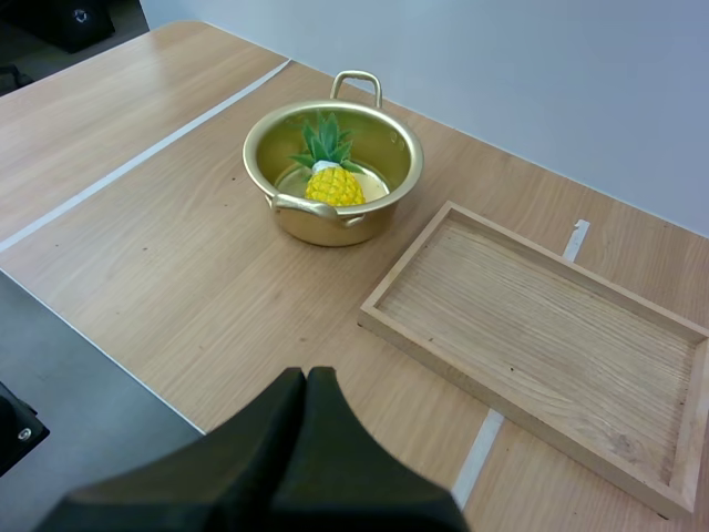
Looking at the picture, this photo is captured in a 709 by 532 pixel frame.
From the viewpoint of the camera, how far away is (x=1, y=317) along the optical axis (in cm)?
114.7

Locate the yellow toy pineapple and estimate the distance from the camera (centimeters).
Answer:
(334,178), 39.4 centimeters

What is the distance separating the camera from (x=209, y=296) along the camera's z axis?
0.377m

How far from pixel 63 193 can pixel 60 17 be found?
6.211 feet

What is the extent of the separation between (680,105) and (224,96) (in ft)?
1.660

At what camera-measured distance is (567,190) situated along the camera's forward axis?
0.491 metres

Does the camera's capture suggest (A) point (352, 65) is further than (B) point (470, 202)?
Yes

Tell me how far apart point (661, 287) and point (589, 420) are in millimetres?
180

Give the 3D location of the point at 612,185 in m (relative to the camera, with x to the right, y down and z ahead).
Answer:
(0.288, -0.096, 0.482)

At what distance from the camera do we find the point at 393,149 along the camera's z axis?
1.455 ft

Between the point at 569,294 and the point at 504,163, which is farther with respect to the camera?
the point at 504,163

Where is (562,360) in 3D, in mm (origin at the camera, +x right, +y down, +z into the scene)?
(169, 75, 352)

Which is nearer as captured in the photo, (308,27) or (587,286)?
(587,286)

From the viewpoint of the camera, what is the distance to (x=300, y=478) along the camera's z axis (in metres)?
0.061

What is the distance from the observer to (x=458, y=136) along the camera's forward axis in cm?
53.7

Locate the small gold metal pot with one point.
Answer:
(322,227)

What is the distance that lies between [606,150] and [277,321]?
15.36 inches

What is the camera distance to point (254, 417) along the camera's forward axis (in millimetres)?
85

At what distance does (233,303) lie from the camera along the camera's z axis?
1.229 feet
